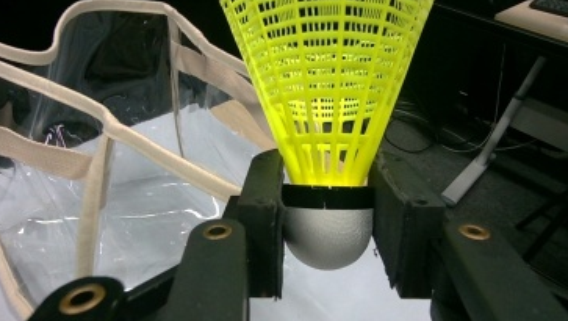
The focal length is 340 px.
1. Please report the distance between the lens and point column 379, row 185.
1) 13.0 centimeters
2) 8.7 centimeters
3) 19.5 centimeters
2
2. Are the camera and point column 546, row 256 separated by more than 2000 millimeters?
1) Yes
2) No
2
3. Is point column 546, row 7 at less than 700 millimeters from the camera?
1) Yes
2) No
2
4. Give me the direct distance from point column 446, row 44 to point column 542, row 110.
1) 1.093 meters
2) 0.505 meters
2
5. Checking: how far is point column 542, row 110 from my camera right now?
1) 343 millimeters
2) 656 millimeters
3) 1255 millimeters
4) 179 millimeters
3
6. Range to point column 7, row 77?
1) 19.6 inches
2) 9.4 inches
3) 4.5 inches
2
